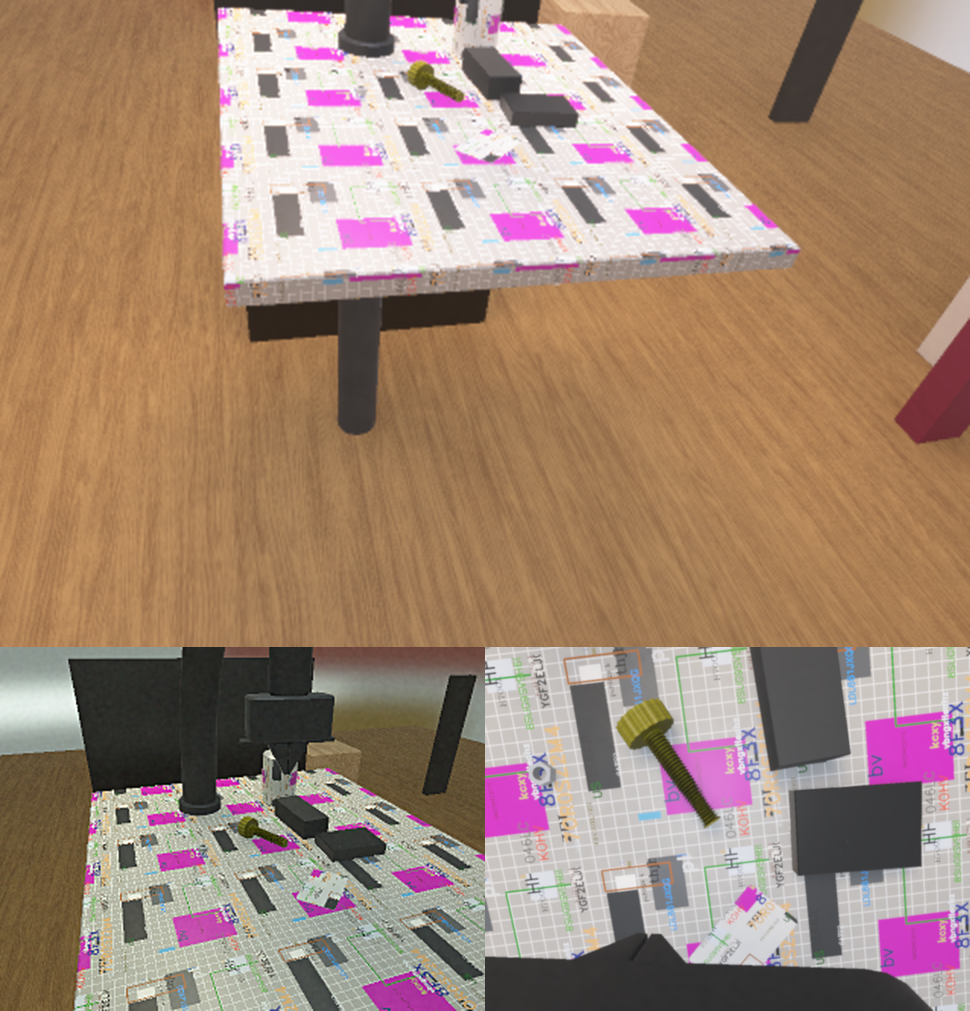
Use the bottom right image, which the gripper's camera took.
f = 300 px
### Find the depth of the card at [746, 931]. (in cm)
About 25.3 cm.

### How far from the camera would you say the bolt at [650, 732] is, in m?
About 0.207 m.

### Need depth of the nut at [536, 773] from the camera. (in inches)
About 9.1 in.

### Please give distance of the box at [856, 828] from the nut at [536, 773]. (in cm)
About 25.1 cm.

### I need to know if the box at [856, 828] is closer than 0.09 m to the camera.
No.

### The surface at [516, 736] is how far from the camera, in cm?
About 23.2 cm.

